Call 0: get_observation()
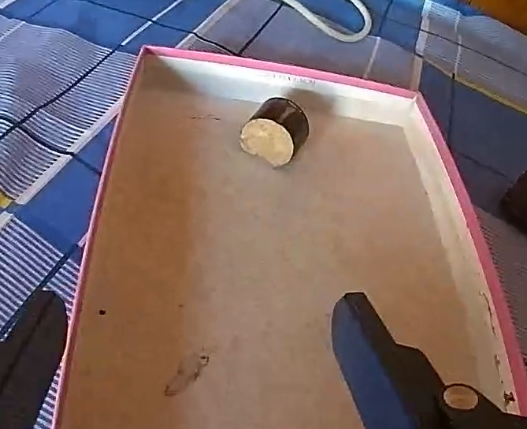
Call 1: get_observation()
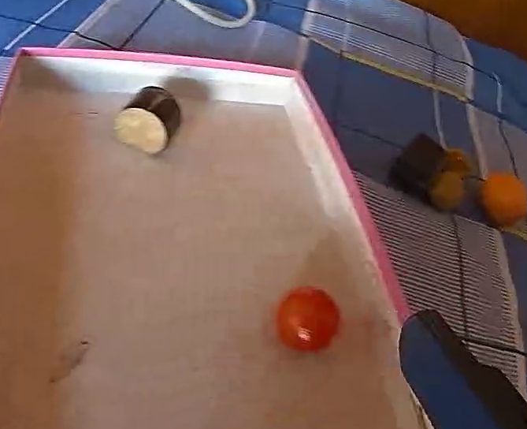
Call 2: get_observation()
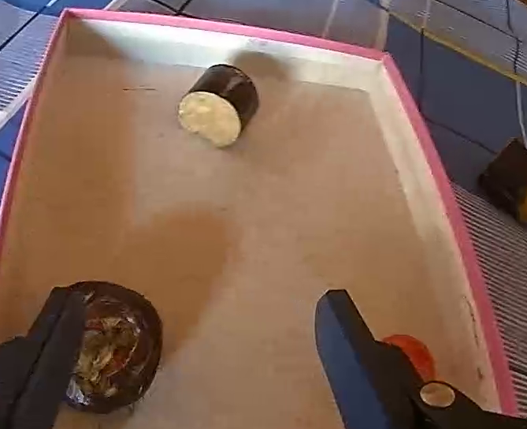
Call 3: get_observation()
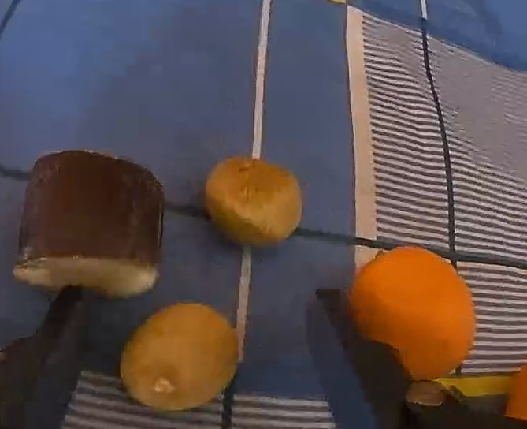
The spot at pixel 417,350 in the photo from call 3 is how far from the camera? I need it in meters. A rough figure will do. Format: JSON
{"estimate_m": 0.12}

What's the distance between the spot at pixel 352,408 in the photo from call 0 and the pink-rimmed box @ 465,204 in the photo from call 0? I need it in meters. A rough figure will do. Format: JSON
{"estimate_m": 0.13}

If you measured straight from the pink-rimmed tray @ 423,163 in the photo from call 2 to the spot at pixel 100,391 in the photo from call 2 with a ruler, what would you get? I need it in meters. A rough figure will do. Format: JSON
{"estimate_m": 0.18}

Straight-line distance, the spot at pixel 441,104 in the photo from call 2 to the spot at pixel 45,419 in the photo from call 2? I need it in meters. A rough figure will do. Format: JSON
{"estimate_m": 0.31}

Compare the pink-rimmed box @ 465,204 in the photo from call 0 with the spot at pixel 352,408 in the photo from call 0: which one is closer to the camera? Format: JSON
{"estimate": "spot at pixel 352,408 in the photo from call 0"}

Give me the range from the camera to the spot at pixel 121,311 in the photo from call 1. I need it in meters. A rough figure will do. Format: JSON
{"estimate_m": 0.20}

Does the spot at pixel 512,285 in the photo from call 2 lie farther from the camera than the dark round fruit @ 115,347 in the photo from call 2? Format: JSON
{"estimate": true}

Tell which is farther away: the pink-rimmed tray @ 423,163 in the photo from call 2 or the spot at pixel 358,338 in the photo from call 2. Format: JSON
{"estimate": "pink-rimmed tray @ 423,163 in the photo from call 2"}

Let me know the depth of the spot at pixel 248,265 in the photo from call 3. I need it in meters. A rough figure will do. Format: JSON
{"estimate_m": 0.14}

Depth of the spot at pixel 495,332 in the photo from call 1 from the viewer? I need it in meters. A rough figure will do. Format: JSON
{"estimate_m": 0.26}

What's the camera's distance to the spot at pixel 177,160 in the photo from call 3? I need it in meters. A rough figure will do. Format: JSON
{"estimate_m": 0.15}

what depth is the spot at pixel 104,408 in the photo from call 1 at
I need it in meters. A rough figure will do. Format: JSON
{"estimate_m": 0.17}

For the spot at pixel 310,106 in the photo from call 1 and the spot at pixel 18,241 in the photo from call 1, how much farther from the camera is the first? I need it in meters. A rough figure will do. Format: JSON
{"estimate_m": 0.09}

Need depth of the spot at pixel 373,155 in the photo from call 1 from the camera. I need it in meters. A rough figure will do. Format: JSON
{"estimate_m": 0.34}

